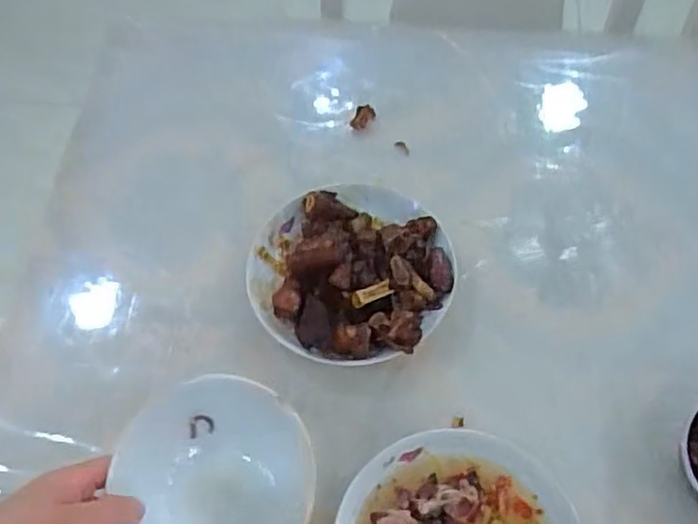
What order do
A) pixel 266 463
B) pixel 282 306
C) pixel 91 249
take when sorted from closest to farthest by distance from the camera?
pixel 266 463
pixel 282 306
pixel 91 249

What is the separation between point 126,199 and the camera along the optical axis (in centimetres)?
64.8

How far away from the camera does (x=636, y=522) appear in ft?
1.549

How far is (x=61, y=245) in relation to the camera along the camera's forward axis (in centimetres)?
61.4

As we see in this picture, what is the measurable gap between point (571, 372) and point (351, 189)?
9.35 inches

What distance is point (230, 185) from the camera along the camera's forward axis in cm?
65.0

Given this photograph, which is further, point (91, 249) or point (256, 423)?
point (91, 249)

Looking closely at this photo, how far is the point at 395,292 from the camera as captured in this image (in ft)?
1.761

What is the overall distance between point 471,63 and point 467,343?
322 millimetres

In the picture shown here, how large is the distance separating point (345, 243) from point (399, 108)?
0.193 meters

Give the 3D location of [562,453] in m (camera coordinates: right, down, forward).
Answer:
(0.162, 0.146, 0.498)

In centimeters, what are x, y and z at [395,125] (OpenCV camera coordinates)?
(4.5, -13.1, 66.8)

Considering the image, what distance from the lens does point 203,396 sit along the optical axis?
17.28 inches

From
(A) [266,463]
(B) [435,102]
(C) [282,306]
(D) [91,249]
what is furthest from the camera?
(B) [435,102]

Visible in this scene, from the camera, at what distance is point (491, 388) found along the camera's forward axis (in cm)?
52.4

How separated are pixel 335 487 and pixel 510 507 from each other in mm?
128

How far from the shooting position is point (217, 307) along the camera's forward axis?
1.839 feet

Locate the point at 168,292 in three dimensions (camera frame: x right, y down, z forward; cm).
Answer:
(-15.7, 2.7, 57.6)

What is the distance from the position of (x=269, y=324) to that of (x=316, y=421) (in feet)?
0.288

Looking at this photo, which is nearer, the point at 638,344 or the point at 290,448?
the point at 290,448

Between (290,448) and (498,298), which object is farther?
(498,298)

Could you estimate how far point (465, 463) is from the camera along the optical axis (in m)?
0.474

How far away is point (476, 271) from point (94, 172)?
38.2cm
